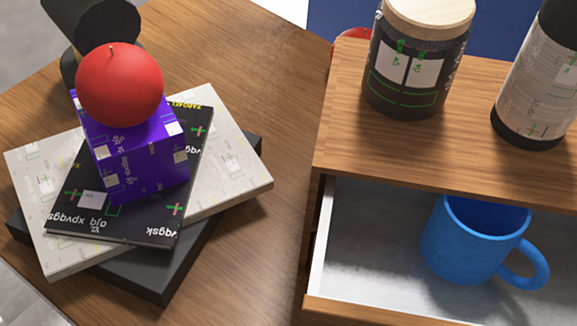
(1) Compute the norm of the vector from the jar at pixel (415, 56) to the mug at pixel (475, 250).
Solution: 16.2 centimeters
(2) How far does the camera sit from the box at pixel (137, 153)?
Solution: 54.3 centimeters
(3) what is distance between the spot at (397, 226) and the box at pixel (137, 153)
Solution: 25.4 centimeters
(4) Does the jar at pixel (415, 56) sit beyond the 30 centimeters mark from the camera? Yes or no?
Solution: Yes
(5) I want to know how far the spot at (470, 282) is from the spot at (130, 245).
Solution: 32.8 centimeters
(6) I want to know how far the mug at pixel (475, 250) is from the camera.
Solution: 46.1 centimeters
